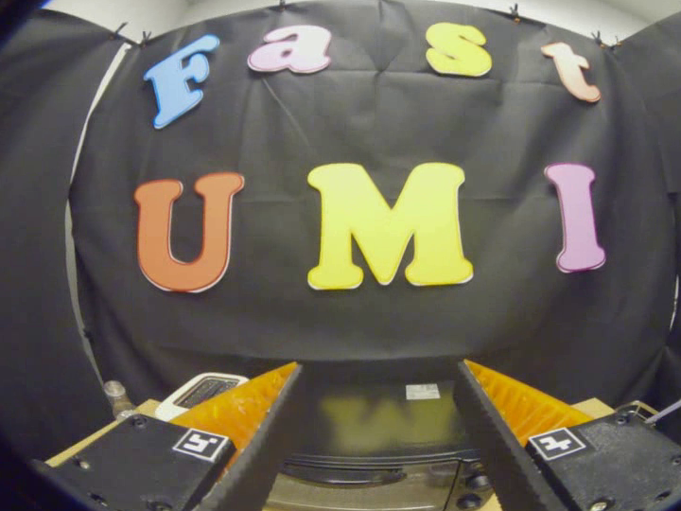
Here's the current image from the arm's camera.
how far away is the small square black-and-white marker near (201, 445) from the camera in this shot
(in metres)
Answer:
0.065 meters
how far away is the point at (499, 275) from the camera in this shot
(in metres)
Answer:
0.624 meters
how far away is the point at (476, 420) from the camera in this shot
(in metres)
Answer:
0.097 meters
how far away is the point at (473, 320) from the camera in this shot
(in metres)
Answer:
0.632 meters
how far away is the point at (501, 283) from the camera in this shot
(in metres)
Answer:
0.623 meters
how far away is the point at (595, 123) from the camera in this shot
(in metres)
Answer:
0.559 meters
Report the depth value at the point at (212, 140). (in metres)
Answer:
0.685 meters
